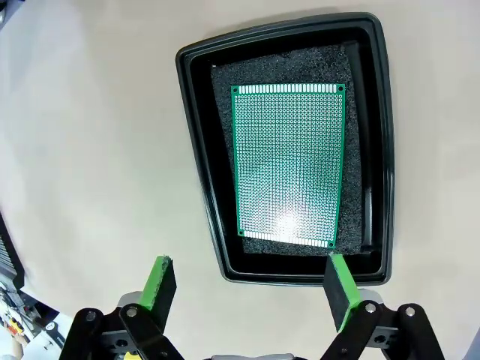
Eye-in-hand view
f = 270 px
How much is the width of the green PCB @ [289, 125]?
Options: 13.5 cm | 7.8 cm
7.8 cm
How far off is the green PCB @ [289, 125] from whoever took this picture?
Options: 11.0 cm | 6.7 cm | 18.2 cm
18.2 cm
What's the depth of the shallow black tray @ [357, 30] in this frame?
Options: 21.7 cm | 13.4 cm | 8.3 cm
13.4 cm
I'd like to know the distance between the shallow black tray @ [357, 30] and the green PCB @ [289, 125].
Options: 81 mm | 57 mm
81 mm
